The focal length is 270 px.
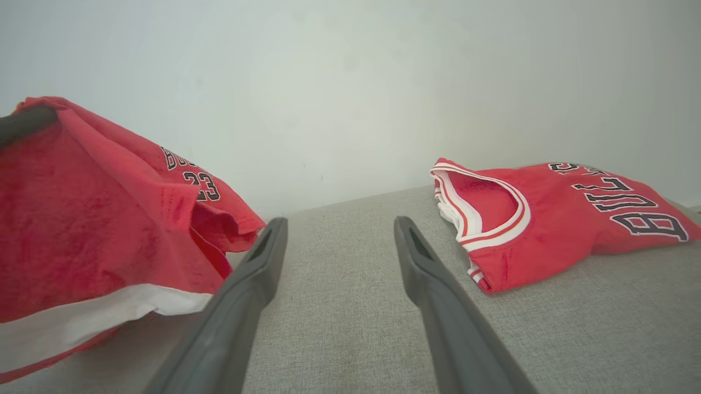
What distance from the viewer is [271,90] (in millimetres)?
504

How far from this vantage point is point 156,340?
0.787 ft

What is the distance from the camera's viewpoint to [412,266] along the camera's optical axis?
0.276 ft

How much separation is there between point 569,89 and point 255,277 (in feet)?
2.11

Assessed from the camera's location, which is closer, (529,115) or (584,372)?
(584,372)

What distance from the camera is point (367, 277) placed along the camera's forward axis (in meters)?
0.26

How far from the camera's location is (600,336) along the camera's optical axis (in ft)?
0.55

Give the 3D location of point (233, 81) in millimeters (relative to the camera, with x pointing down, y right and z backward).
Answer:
(-210, -216, -498)

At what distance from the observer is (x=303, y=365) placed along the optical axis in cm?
19.4

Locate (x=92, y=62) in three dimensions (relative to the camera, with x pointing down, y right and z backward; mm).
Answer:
(-248, -485, -484)

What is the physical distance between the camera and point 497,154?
0.55 meters

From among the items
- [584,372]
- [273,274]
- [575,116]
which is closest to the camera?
[273,274]

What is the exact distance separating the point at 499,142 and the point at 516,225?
358 millimetres

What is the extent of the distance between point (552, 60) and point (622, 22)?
0.436 feet

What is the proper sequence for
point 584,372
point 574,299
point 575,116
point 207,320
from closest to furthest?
point 207,320
point 584,372
point 574,299
point 575,116

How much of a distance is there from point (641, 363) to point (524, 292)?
0.244ft

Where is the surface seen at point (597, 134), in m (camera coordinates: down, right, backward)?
(-0.119, 0.500, -0.528)

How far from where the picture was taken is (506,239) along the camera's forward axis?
9.20 inches

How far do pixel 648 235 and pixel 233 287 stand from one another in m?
0.32

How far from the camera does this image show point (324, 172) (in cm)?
57.2

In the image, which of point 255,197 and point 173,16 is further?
point 255,197

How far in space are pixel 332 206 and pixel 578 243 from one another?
0.992ft

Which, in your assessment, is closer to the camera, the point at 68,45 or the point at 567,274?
the point at 567,274
